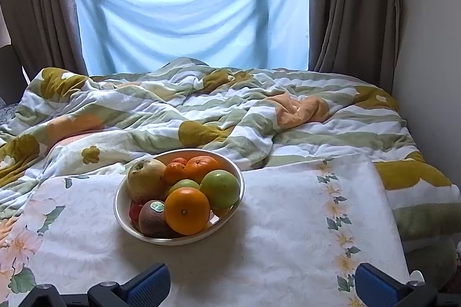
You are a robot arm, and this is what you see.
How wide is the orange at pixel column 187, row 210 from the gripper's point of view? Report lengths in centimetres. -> My estimate is 5.9cm.
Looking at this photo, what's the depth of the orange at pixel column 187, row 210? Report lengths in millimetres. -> Roughly 340mm.
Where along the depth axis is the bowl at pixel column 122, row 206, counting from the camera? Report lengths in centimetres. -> The depth is 40.6cm.
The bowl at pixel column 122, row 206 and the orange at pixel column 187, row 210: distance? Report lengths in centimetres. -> It's about 13.6cm.
